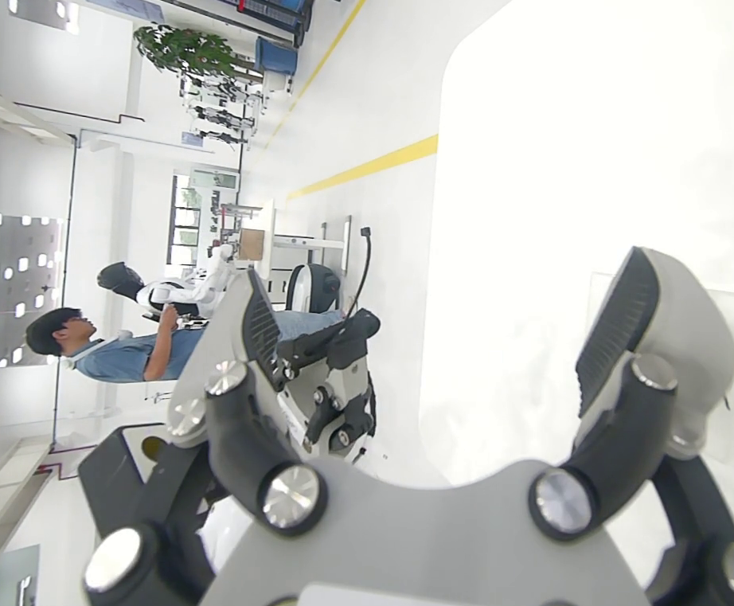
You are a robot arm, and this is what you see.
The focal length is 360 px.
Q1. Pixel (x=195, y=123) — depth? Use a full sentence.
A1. From the viewpoint of this photo, pixel (x=195, y=123) is 593.0 centimetres away.

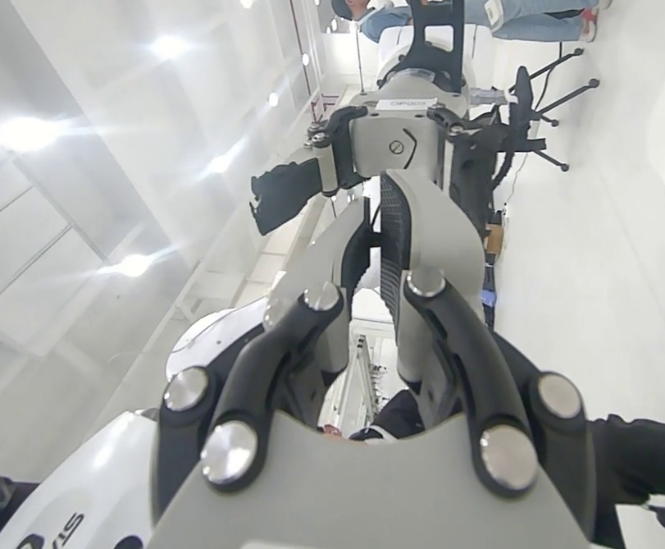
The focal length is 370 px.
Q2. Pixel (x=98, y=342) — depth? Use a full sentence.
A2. From the viewpoint of this photo, pixel (x=98, y=342) is 341.2 centimetres away.

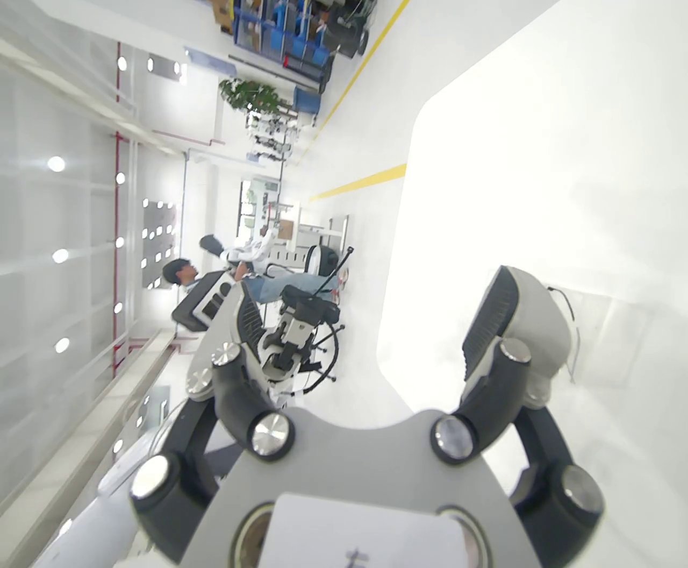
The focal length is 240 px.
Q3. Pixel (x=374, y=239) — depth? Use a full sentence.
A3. From the viewpoint of this photo, pixel (x=374, y=239) is 216.3 centimetres away.

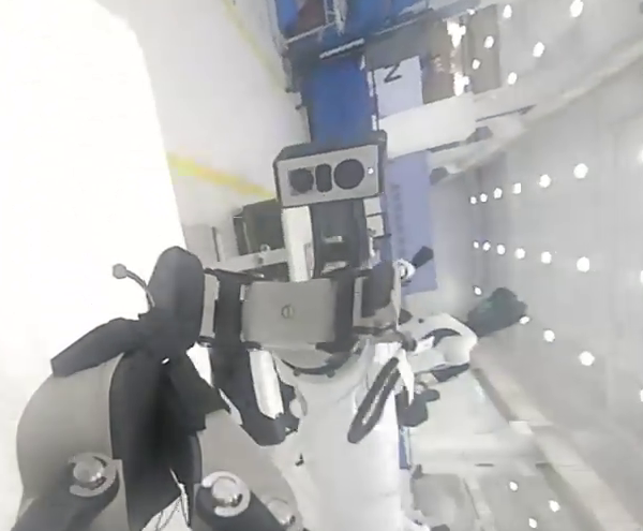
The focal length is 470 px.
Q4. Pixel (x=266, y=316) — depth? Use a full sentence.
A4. From the viewpoint of this photo, pixel (x=266, y=316) is 30.0 centimetres away.

